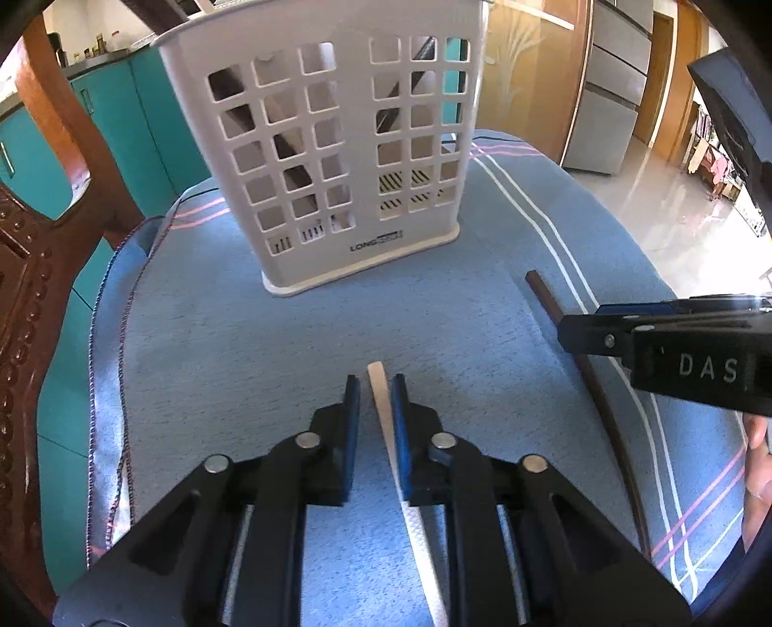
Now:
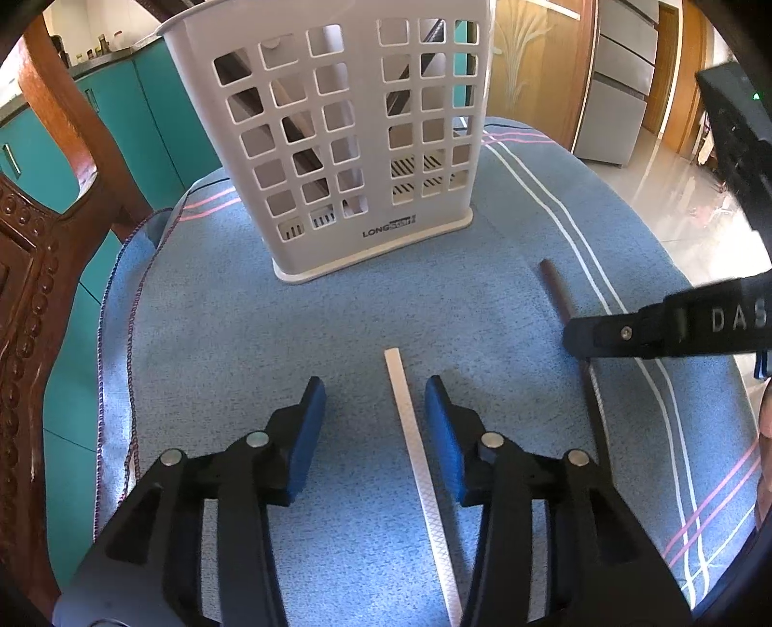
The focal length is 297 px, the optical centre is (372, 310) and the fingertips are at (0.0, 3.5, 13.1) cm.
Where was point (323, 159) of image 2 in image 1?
[313, 176]
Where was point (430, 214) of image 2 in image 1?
[417, 229]
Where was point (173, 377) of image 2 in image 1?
[164, 386]
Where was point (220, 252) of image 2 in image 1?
[211, 262]
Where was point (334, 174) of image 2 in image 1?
[323, 190]
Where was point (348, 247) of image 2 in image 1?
[336, 260]
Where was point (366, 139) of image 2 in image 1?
[355, 155]
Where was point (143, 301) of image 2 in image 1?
[134, 310]
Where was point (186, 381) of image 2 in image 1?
[177, 391]
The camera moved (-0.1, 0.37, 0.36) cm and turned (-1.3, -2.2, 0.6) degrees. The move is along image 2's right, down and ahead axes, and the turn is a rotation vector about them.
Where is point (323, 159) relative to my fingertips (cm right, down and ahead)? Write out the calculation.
Match in image 1: (313, 176)
Lens distortion: too large to triangulate
Depth ≈ 11.6 cm
Right of the camera ≈ -2.1 cm
Down from the camera ≈ -6.5 cm
From the fingertips = (right, down, depth) - fingertips = (-2.1, -6.5, 11.6) - (0.0, 3.5, 13.1) = (-2.1, -10.0, -1.5) cm
Would closing now pinch that exact spot? no
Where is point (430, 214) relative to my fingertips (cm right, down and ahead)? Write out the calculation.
Match in image 1: (417, 229)
Lens distortion: small
With the camera's turn undone = (417, 229) rotated by (1.3, 2.2, -0.6) degrees = (428, 221)
Shift in y = 221 - 214 = 7 px, too small to triangulate
Depth ≈ 16.6 cm
Right of the camera ≈ 3.4 cm
Down from the camera ≈ -5.6 cm
From the fingertips = (right, down, depth) - fingertips = (3.4, -5.6, 16.6) - (0.0, 3.5, 13.1) = (3.4, -9.1, 3.5) cm
Would closing now pinch that exact spot? no
